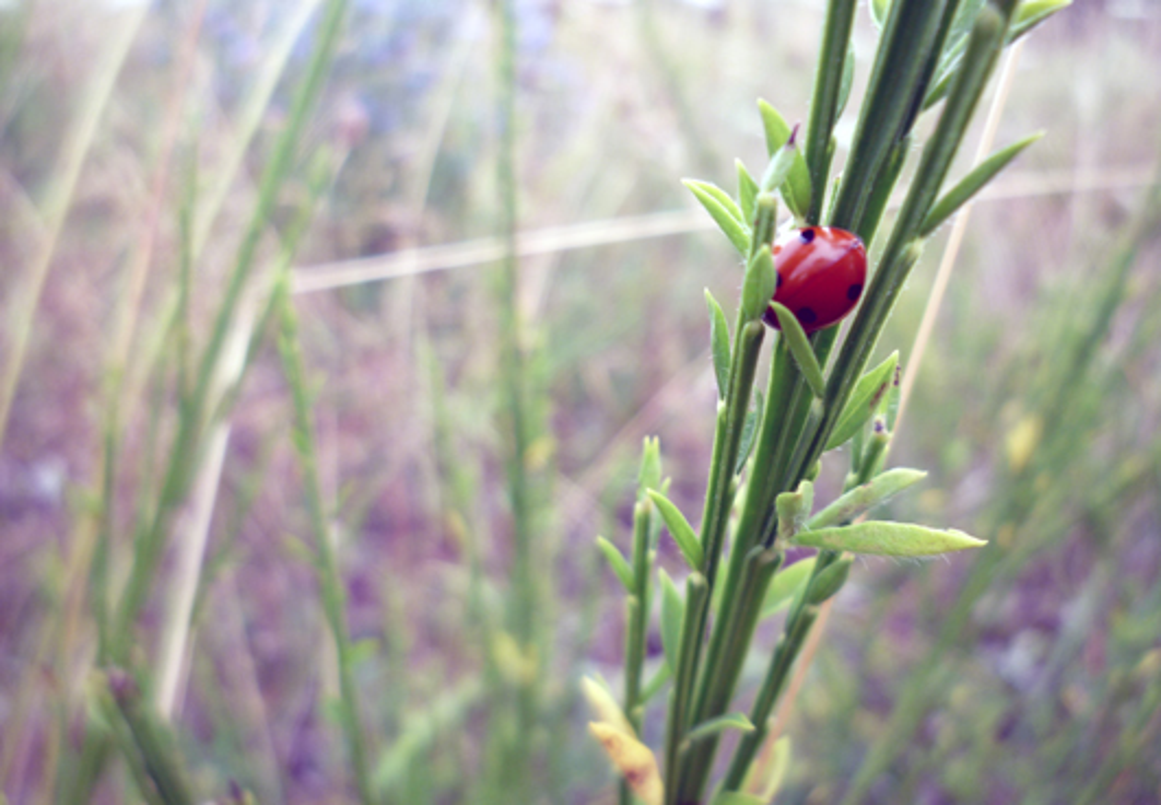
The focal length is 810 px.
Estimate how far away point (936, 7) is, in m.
0.038
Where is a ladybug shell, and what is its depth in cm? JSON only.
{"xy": [818, 276], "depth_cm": 4.4}
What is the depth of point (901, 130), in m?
0.040
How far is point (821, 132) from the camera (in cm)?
4.1
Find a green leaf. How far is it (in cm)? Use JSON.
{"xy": [888, 539], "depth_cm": 4.4}
